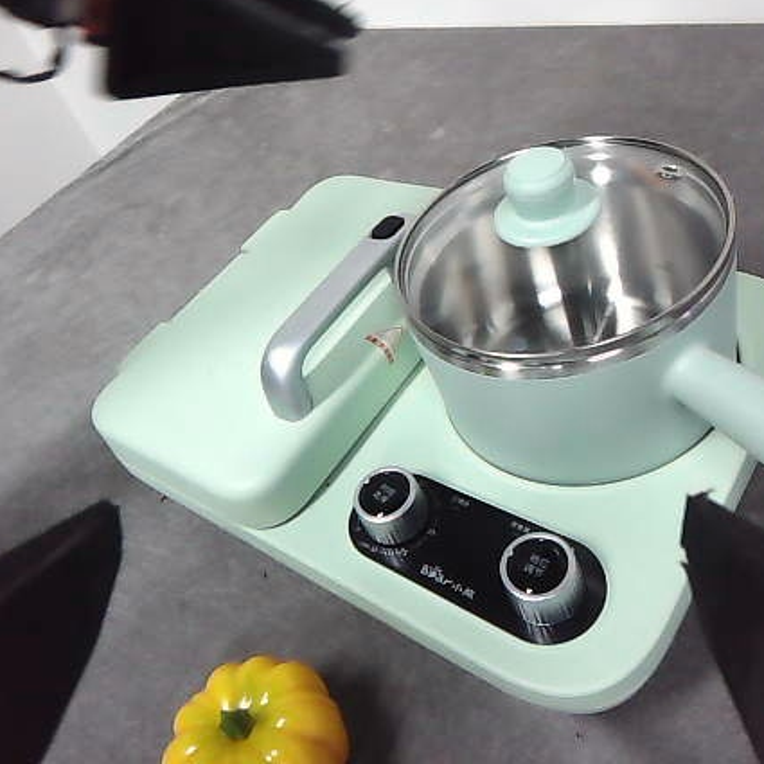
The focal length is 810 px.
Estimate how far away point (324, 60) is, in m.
0.332
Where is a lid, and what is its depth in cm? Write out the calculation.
Position in the image: (568, 252)
Endpoints: (406, 302), (733, 208)
Apparent span = √((733 − 406)² + (302 − 208)²) = 340 px
Real span ≈ 15.3 cm
Depth = focal length × real span ÷ apparent span = 810 × 15.3 ÷ 340 = 36.5 cm
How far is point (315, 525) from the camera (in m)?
0.415
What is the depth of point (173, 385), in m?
0.480
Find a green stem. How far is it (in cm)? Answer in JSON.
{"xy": [236, 723], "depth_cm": 35.4}
